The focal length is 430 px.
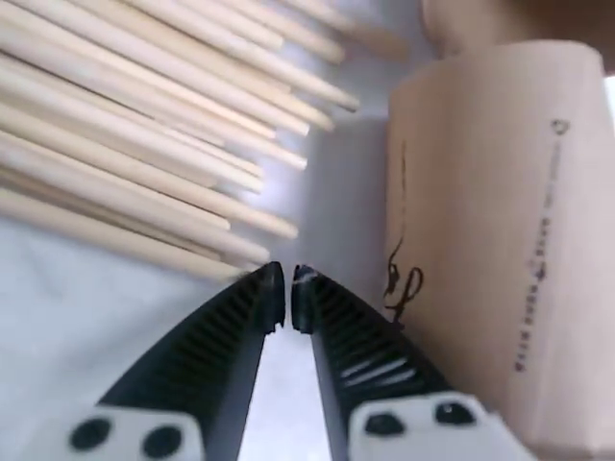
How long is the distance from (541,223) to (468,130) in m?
0.03

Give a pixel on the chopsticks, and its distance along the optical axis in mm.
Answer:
[145,163], 120 mm

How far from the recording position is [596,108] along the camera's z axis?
0.10 m

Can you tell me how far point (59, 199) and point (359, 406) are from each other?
0.09 meters

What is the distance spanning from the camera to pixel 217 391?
0.282 ft

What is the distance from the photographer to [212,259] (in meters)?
0.13

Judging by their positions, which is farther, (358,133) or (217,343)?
(358,133)

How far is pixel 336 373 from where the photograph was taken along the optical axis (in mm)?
88

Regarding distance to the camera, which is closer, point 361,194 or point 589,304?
point 589,304

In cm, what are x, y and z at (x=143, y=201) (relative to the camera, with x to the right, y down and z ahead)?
(-4.7, -0.8, 11.7)

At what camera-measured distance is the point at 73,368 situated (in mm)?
117

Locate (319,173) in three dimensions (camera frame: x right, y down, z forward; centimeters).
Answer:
(0.0, -1.9, 14.0)

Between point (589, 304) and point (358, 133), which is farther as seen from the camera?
point (358, 133)

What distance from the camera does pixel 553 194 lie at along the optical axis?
93 mm

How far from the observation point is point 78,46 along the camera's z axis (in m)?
0.11

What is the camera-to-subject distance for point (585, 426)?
0.285 feet

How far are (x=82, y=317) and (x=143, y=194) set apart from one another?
3.7 cm

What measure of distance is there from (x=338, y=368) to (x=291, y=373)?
52 millimetres
